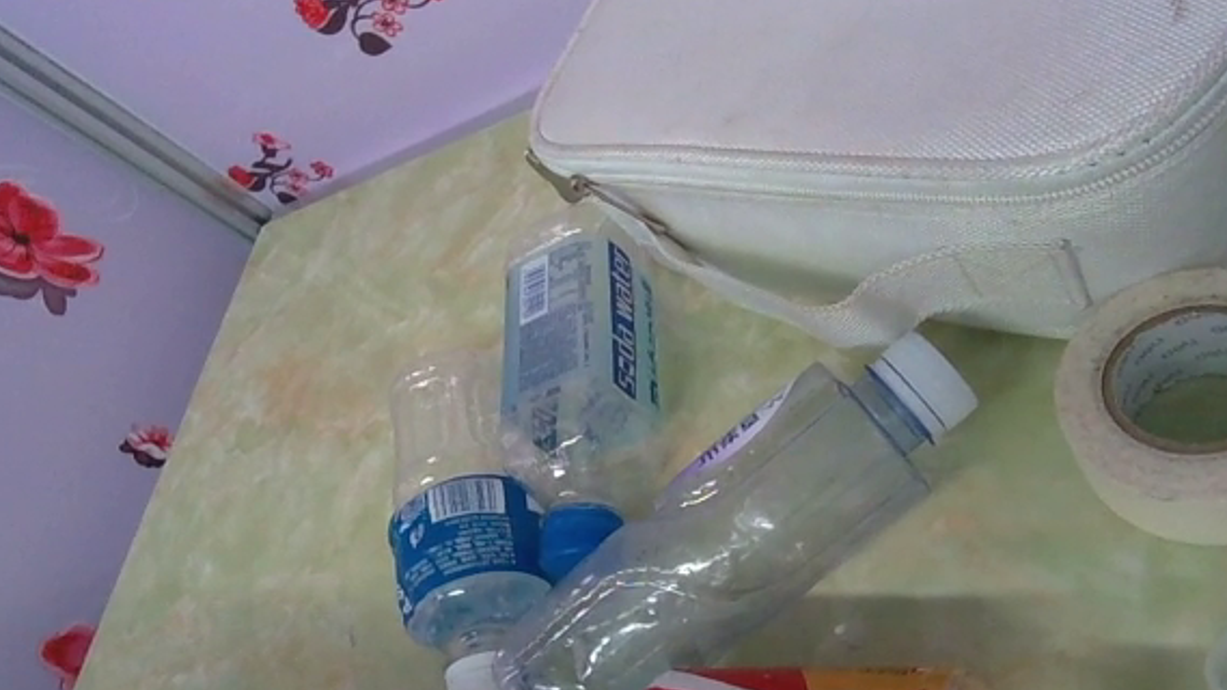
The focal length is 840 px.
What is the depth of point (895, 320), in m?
0.26
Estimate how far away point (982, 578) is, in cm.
25.8
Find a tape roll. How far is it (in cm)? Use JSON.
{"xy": [1208, 471], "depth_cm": 20.2}
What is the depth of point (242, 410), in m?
0.61
